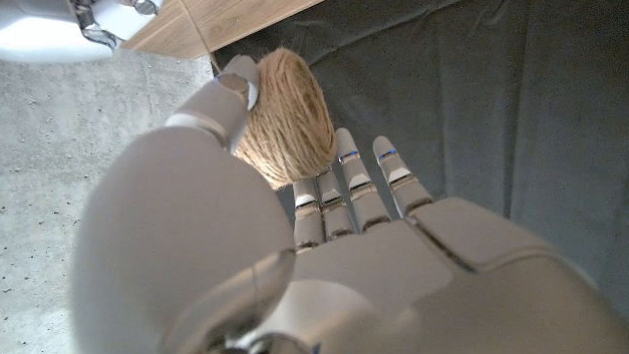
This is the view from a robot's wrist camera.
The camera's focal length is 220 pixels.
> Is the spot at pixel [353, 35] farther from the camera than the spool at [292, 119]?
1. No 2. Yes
2. Yes
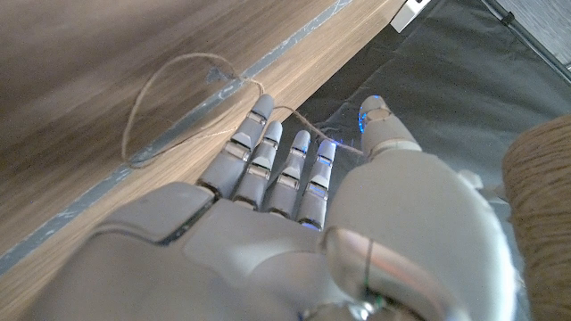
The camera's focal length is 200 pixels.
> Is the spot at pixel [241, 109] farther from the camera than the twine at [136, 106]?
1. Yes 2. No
1. Yes
